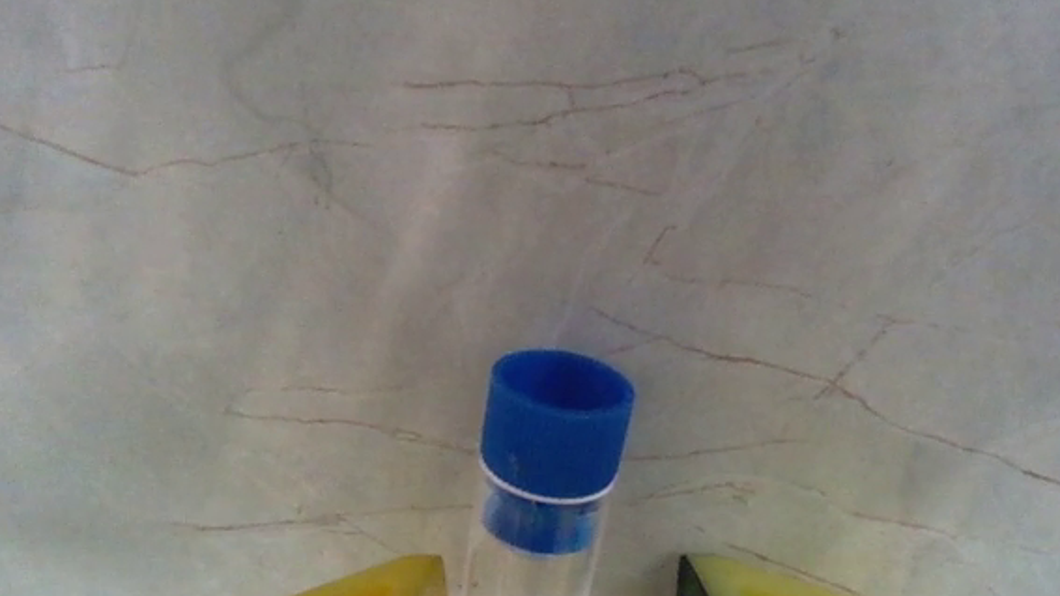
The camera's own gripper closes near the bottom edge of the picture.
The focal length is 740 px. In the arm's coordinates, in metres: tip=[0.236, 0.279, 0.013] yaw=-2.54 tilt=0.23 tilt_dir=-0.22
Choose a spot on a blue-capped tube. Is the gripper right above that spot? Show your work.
Blue-capped tube: at (558, 406)
Spot straight below the gripper: (566, 582)
Error right in the picture ~ 0.001 m
Error up in the picture ~ 0.028 m
Picture right, in the arm's axes = (cos(yaw), sin(yaw)) = (cos(-2.54), sin(-2.54)) = (-0.824, -0.566)
Picture up, in the arm's axes = (-sin(yaw), cos(yaw)) = (0.566, -0.824)
Move = error right * picture right + error up * picture up = 0.001 * (-0.824, -0.566) + 0.028 * (0.566, -0.824) = (0.015, -0.024) m
New position = tip + move = (0.236, 0.279) + (0.015, -0.024) = (0.251, 0.255) m
Length of the move = sqrt(0.015**2 + (-0.024)**2) = 0.028 m
Lined up (within 0.02 m)? 0.028 >= 0.02, so no
